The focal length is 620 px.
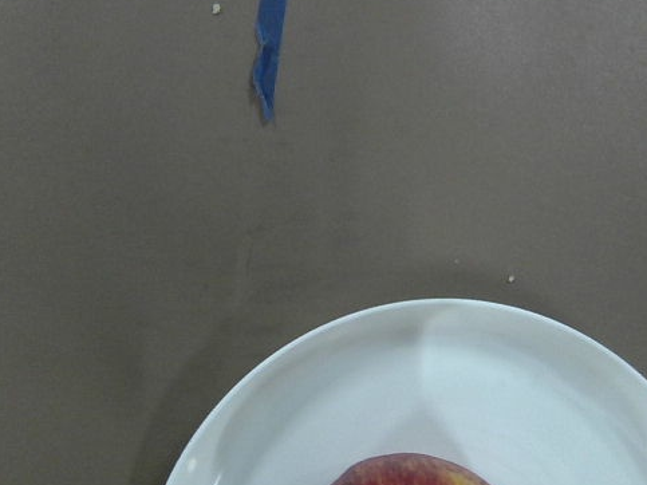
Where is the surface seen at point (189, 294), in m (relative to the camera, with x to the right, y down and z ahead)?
(-0.045, 0.018, 0.215)

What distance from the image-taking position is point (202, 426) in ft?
0.62

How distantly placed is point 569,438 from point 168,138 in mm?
169

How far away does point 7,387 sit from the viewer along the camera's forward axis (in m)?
0.21

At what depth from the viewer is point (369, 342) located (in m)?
0.20

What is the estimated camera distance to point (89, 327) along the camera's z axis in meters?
0.21

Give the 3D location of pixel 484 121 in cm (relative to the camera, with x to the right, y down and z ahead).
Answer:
(5.7, -4.3, 21.9)

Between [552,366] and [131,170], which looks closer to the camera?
[552,366]

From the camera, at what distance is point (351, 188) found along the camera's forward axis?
0.22m

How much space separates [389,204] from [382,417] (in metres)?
0.07

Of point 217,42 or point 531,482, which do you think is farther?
point 217,42

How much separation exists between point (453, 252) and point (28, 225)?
0.478 feet

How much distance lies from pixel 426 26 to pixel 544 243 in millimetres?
89

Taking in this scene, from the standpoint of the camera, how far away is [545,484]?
199mm

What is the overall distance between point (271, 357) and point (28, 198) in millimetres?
102

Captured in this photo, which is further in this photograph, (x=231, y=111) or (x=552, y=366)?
(x=231, y=111)

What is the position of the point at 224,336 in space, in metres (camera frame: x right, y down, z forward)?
(-0.033, 0.032, 0.213)

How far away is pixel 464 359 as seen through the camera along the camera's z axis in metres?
0.20

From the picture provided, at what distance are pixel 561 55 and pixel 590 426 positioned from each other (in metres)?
0.13

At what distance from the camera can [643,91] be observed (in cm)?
21.9

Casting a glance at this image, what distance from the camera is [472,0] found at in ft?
0.74
